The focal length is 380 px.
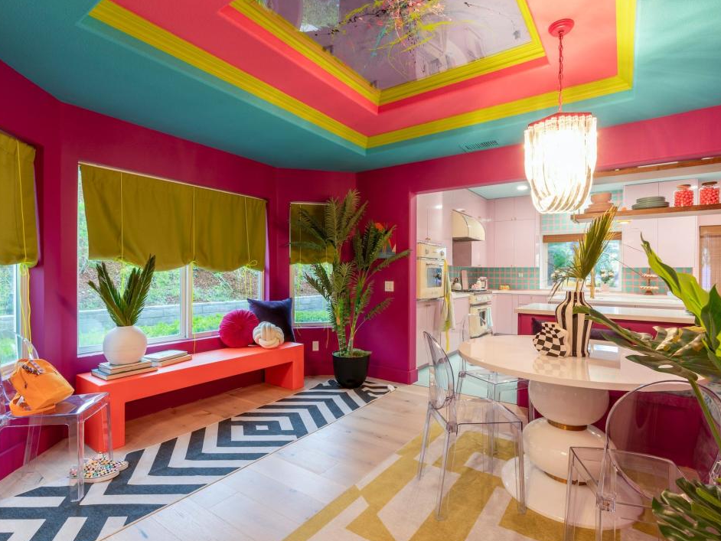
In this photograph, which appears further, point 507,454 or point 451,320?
point 451,320

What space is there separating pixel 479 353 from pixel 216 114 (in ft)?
8.15

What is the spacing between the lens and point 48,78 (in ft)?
7.65

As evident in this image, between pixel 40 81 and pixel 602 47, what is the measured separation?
11.3 ft

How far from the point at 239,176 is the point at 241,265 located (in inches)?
36.3

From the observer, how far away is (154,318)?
3.38m

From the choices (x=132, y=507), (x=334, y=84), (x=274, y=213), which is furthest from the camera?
(x=274, y=213)

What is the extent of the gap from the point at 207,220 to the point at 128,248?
779 mm

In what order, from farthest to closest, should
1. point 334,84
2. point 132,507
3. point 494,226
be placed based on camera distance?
point 494,226, point 334,84, point 132,507

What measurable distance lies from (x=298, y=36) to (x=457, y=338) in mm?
4280

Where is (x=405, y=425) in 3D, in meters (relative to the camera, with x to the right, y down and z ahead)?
(0.35, 1.22, 3.00)

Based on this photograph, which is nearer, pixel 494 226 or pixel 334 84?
pixel 334 84

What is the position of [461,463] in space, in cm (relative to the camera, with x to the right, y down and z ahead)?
(65, 123, 244)

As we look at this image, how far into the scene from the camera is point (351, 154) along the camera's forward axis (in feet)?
12.5

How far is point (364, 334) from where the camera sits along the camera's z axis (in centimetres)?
447

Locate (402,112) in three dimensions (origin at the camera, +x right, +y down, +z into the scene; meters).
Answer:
(0.36, -1.34, 3.25)

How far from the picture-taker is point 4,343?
217cm

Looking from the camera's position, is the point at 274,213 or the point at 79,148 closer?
the point at 79,148

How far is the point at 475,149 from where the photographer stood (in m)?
3.64

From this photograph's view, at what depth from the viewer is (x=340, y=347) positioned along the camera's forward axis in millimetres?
4017

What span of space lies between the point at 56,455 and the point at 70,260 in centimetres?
131

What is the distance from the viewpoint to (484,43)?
2.40 metres

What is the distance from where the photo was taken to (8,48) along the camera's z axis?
6.69ft
